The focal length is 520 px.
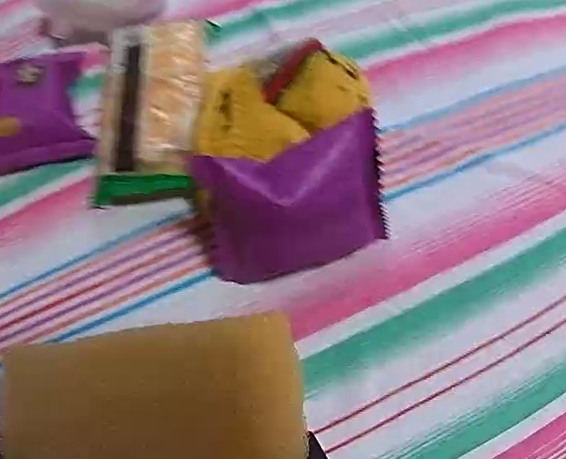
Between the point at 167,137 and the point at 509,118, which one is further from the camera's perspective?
the point at 509,118

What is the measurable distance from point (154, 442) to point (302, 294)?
0.104 m

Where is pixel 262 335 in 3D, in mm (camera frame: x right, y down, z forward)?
(-4, 22, 104)

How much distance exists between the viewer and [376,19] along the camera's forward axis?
26.2 cm

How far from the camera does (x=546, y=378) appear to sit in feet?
0.566

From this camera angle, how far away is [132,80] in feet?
0.721

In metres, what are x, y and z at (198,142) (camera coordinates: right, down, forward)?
(-0.030, -0.032, 0.188)

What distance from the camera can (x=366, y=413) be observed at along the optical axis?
0.550ft

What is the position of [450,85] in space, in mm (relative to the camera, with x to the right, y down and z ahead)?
(85, -71, 239)

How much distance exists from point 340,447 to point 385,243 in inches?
3.09

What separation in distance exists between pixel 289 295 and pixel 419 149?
3.52 inches

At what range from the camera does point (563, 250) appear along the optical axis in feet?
0.649

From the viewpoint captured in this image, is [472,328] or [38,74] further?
[38,74]

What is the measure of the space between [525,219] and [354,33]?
0.411ft

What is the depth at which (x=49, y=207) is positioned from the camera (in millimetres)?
210

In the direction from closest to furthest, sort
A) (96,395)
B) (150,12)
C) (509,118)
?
(96,395) < (509,118) < (150,12)

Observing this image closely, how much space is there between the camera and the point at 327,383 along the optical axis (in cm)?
17.3

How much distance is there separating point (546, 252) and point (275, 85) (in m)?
0.128

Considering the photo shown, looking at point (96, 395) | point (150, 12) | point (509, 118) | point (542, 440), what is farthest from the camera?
point (150, 12)

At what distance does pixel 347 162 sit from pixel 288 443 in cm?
9.7

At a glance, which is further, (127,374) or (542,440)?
(542,440)

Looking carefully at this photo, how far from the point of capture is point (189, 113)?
211 mm

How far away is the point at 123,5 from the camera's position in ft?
0.801
